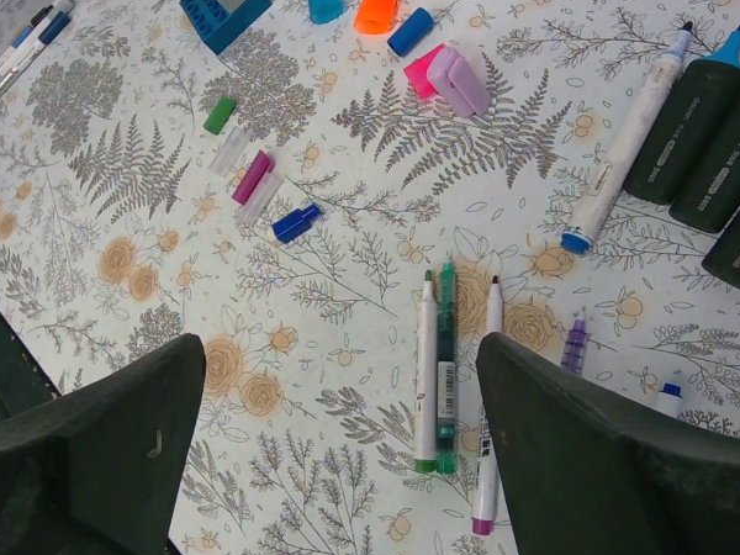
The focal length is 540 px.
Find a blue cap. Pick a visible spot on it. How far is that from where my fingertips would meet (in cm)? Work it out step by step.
Where the fingertips would meet: at (340, 345), depth ≈ 14.9 cm
Blue cap: at (419, 24), depth ≈ 35.6 cm
Forward = object depth - fingertip depth = 35.6 - 14.9 = 20.7 cm
Right of the fingertips ≈ 5.2 cm
Down from the fingertips ≈ -19.0 cm
Distance = √(forward² + right² + down²) = √(20.7² + 5.2² + (-19.0)²) = 28.6 cm
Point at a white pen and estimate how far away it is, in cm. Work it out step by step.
Location: (597, 200)
Opposite edges: (571, 252), (683, 25)
Apparent size = √((683 - 571)² + (252 - 25)²) = 253 px
Actual size ≈ 13.7 cm
Depth = focal length · actual size / apparent size = 540 · 13.7 / 253 = 29.2 cm
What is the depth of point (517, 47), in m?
0.33
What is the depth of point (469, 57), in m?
0.35
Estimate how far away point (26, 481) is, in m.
0.07
